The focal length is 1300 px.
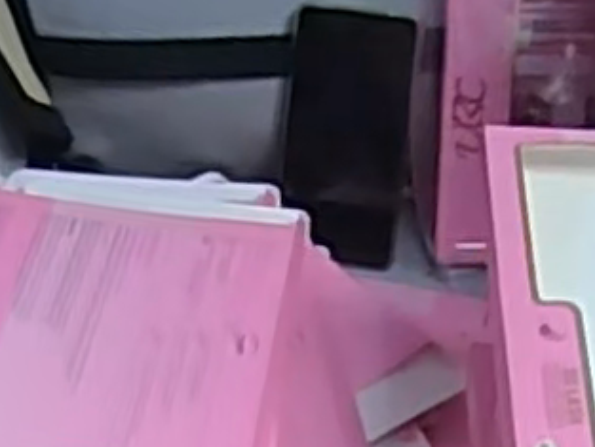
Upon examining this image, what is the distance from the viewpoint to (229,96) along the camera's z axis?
80.4cm

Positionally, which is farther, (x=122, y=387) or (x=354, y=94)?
(x=354, y=94)

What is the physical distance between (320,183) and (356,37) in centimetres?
9.5

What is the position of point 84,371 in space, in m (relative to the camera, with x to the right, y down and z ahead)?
(-0.099, 0.069, 0.603)

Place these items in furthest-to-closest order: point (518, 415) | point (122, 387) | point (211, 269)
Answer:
point (211, 269), point (122, 387), point (518, 415)

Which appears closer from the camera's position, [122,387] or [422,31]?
[122,387]

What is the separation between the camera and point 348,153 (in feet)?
2.63

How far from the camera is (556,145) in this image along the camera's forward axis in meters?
0.55

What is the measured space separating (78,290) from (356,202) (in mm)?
225

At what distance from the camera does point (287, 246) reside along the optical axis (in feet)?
2.20

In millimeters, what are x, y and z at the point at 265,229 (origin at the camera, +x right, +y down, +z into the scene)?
(-17, 3, 684)

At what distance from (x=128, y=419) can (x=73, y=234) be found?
128 millimetres

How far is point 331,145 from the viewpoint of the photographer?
0.80 metres

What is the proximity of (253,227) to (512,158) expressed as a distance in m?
0.19

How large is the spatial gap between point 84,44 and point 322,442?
1.031 ft

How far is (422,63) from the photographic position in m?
0.78

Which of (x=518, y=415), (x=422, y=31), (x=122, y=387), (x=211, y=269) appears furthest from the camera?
(x=422, y=31)

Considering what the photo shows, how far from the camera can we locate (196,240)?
67.7 centimetres

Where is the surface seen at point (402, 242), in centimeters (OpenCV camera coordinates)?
(6.5, 1.2, 81.1)

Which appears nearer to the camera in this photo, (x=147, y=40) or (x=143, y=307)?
(x=143, y=307)

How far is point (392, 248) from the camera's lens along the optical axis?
2.660ft

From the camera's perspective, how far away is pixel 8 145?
791 millimetres

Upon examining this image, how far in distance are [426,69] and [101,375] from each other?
0.30 metres
